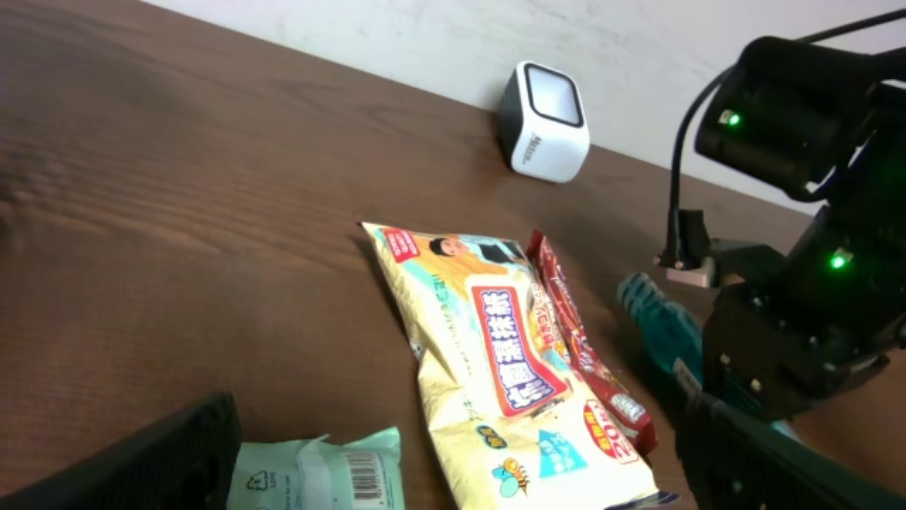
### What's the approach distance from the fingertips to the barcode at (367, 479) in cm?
6.7 cm

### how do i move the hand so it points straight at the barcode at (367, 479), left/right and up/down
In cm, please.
left by 3.8 cm and down by 10.5 cm

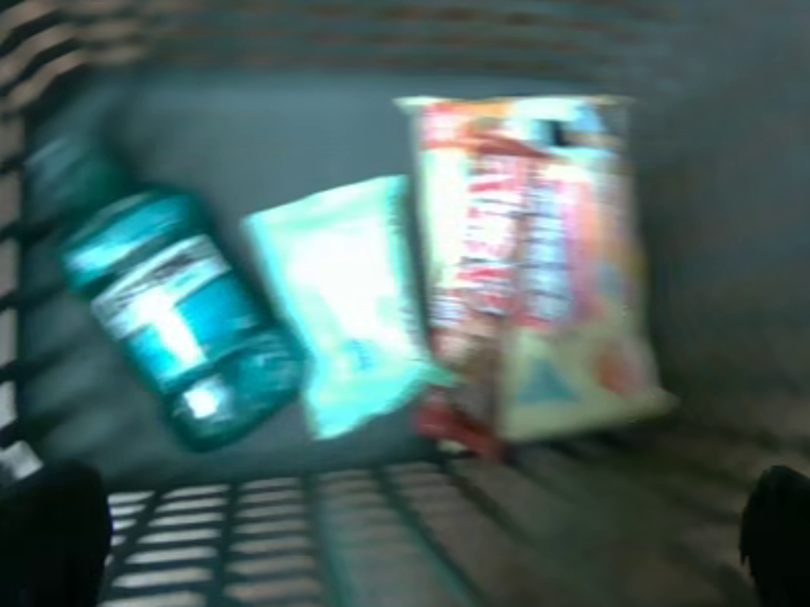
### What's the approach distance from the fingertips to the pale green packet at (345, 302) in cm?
25.1 cm

